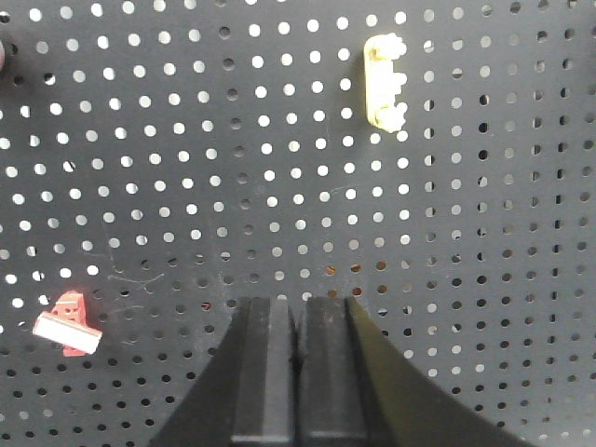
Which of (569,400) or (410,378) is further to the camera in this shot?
(569,400)

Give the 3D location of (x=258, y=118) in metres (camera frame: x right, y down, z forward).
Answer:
(-0.023, -0.051, 0.260)

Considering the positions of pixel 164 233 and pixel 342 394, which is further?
pixel 164 233

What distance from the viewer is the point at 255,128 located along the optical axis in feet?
0.858

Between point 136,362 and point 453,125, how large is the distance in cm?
24.6

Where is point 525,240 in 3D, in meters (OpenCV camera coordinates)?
(0.141, 0.020, 0.288)

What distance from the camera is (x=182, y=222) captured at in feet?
0.898

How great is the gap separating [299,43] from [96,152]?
0.128 meters

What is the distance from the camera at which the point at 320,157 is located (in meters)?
0.268

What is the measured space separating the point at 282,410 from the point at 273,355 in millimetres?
14

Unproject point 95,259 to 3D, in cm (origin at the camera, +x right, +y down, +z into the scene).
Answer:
(-12.1, 3.1, 27.7)

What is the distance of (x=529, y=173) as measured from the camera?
27.7cm

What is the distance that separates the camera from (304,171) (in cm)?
27.0

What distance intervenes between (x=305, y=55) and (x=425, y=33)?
0.217 feet

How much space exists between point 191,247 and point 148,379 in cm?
9.6

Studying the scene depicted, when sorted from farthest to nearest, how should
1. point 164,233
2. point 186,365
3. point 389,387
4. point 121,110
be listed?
1. point 186,365
2. point 164,233
3. point 121,110
4. point 389,387

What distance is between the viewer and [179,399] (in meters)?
0.306

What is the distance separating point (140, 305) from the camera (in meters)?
0.287

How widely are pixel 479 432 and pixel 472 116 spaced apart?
23.2 centimetres

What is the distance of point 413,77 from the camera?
0.850 ft

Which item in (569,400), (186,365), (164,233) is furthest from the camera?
(569,400)

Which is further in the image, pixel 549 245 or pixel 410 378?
pixel 549 245

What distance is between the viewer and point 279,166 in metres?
0.268
